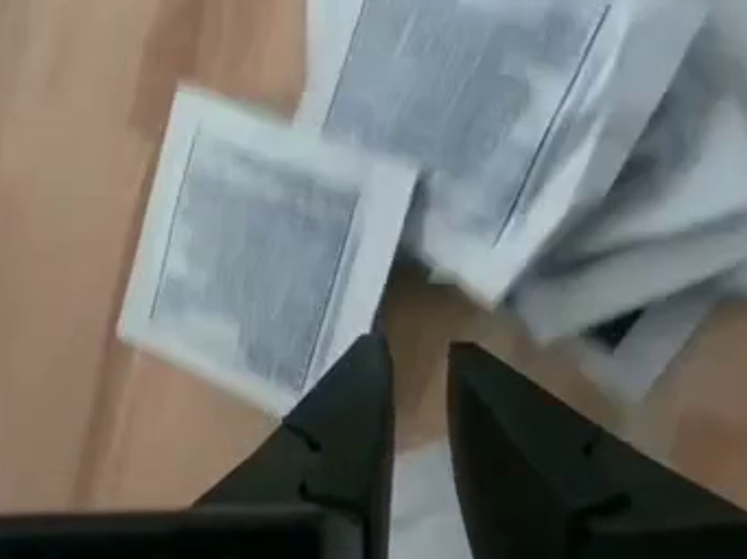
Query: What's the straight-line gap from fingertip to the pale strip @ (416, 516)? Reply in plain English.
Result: The gap between the jaw tips and the pale strip @ (416, 516) is about 1.0 in.
